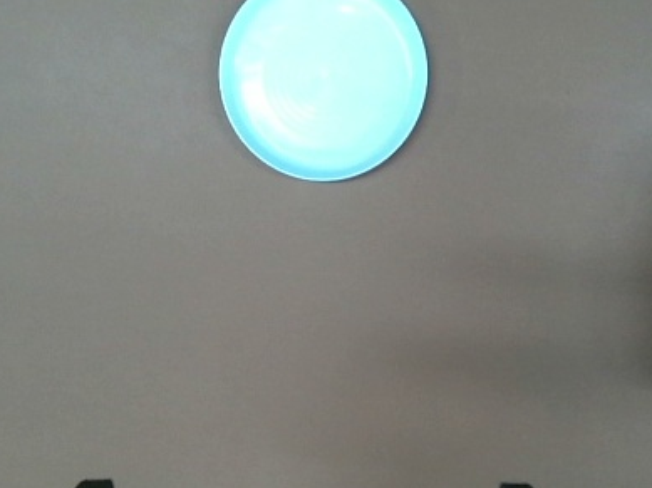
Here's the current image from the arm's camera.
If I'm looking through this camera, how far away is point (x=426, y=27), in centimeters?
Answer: That's 59.2 cm.
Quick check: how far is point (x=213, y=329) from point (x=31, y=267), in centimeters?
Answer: 18.9 cm or so.
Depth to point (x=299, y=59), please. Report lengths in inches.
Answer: 23.4 in or so.
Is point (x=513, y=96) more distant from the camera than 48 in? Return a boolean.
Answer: False
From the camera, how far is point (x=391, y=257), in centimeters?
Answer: About 61.9 cm from the camera.
